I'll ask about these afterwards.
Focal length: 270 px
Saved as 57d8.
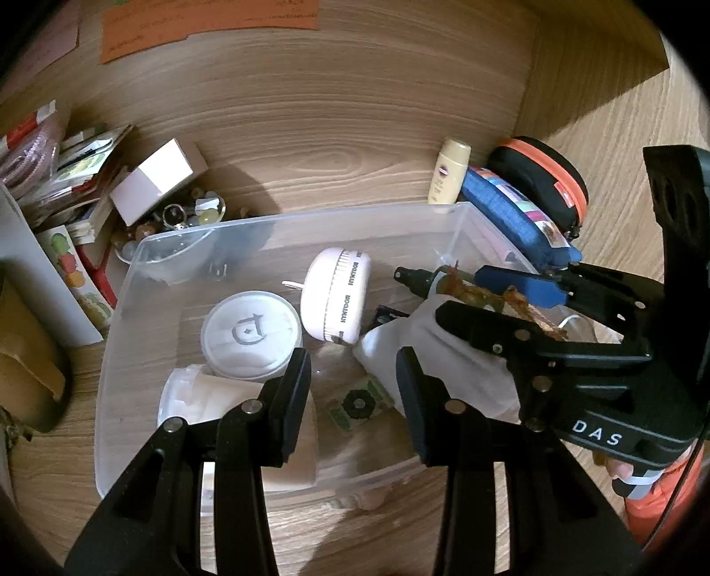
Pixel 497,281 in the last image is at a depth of 148 millimetres.
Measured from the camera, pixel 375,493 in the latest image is 114 millimetres away.
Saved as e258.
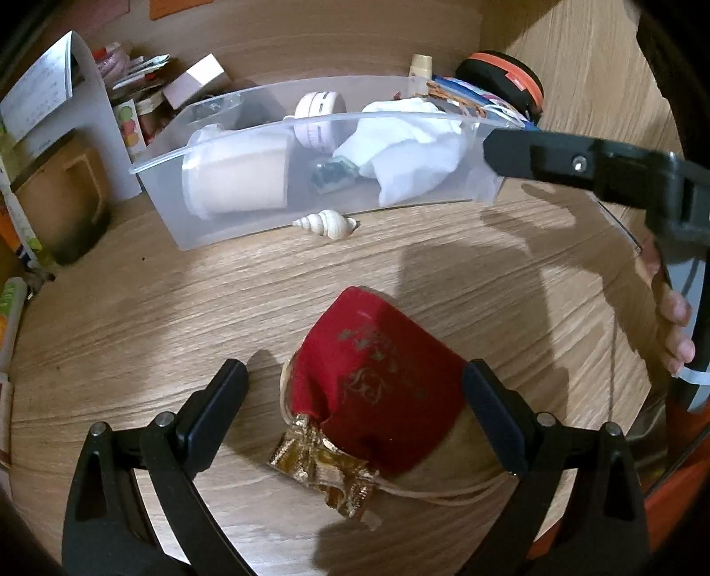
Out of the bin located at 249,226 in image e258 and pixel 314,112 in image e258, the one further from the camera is pixel 314,112 in image e258.
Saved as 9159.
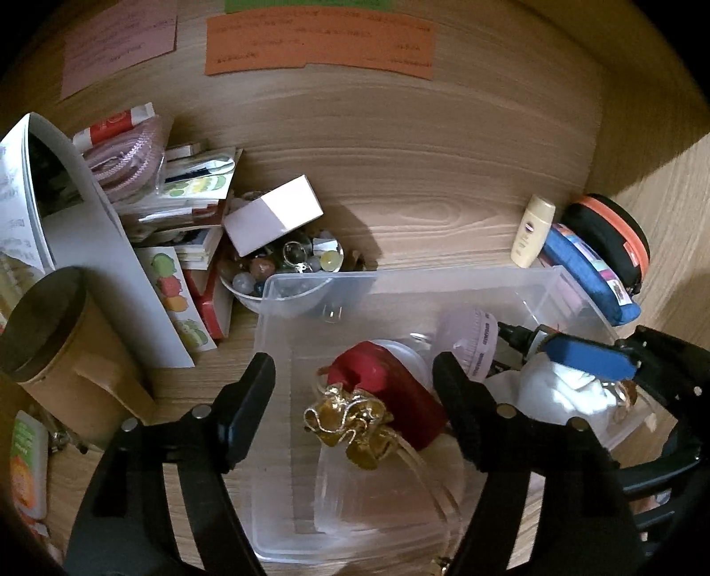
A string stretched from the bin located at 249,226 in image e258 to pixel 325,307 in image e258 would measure 77 millimetres.
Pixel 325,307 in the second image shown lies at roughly 138 millimetres from the camera.
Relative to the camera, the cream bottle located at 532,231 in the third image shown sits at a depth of 293 millimetres.
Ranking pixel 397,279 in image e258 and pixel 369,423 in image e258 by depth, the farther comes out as pixel 397,279 in image e258.
